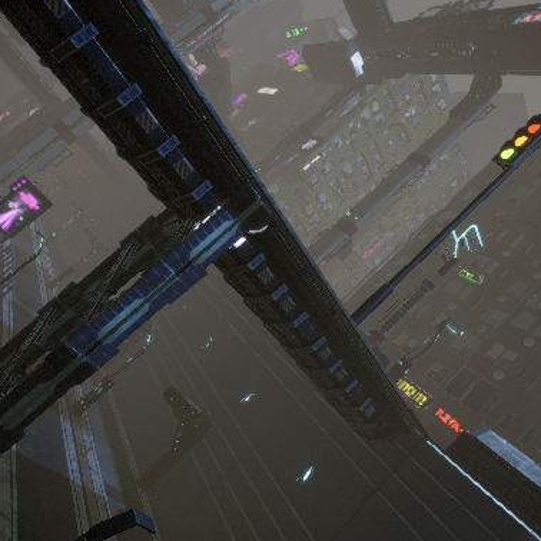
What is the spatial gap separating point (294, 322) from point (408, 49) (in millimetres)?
41754

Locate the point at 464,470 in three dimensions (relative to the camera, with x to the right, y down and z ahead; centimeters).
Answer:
(742, 762, 1757)

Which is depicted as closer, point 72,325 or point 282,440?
point 72,325

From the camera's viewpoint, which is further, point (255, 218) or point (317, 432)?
point (317, 432)

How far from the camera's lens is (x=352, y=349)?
15676 millimetres

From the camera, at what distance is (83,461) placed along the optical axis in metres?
21.3

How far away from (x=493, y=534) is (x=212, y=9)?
46777 mm

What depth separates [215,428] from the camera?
2482 cm

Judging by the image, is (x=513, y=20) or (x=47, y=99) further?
(x=47, y=99)

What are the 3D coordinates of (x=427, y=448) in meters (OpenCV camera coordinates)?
(6.28, 7.12, 18.40)

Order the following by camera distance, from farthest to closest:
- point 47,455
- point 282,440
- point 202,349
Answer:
point 202,349 > point 282,440 > point 47,455

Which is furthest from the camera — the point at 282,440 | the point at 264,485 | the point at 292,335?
the point at 282,440

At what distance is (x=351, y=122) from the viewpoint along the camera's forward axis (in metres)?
67.4

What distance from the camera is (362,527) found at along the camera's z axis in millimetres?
17846

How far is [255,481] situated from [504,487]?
414 inches

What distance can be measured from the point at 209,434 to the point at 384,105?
61981mm

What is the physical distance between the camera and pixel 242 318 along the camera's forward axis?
3009 centimetres

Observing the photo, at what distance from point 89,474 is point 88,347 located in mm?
12525

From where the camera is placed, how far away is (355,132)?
6927cm

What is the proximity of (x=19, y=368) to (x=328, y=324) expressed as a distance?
881cm

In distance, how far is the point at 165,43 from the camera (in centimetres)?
908

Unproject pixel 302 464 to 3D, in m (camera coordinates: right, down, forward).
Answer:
(1.47, 8.82, 20.99)

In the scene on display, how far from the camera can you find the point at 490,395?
94.2 feet
